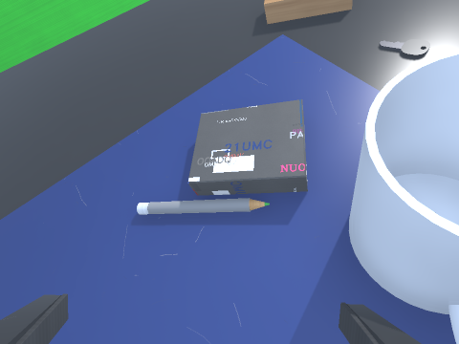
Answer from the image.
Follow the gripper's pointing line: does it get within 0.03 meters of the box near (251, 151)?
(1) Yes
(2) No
(2) No

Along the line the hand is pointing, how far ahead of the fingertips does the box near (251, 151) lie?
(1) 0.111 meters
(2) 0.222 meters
(1) 0.111 meters

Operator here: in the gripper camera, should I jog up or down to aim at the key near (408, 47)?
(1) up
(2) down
(1) up

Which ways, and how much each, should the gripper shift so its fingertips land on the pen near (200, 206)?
Left by 0.006 meters, up by 0.011 meters, forward by 0.110 meters

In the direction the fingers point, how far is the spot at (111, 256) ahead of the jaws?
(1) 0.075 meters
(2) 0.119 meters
(2) 0.119 meters

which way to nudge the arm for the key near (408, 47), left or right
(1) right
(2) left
(1) right

